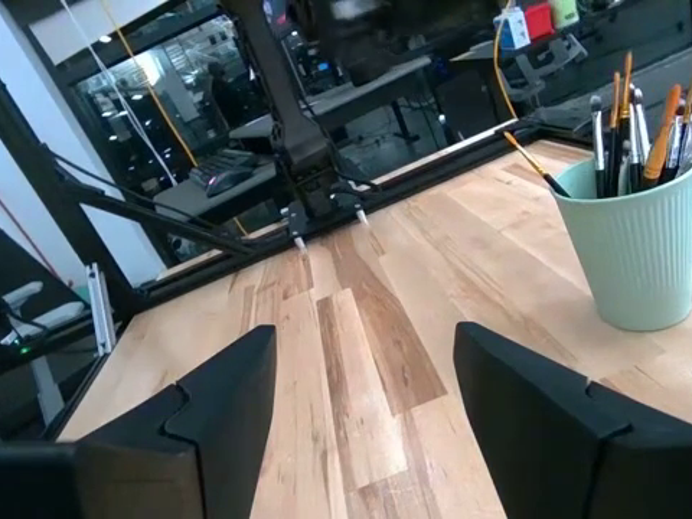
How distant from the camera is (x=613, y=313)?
0.33m

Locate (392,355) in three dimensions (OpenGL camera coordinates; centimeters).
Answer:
(4.0, -8.3, -40.9)

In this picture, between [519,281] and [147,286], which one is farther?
[147,286]

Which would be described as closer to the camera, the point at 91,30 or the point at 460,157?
the point at 460,157

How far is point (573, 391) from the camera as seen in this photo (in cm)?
7.3

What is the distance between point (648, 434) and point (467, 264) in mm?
445

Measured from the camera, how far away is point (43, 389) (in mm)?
1095

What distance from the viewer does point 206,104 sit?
350.4 cm

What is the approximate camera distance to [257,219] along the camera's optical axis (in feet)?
3.67

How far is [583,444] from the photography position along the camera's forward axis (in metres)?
0.06

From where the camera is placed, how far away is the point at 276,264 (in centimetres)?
71.6

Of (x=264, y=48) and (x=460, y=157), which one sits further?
(x=460, y=157)

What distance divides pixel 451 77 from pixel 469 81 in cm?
20.4

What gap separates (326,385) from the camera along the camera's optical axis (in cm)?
40.7

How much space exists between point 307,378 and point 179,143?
3459 millimetres

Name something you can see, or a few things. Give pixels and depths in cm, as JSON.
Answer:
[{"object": "cup", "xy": [645, 238], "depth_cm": 28.2}]

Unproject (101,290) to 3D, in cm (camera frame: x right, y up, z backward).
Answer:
(-37.2, -4.7, -70.2)
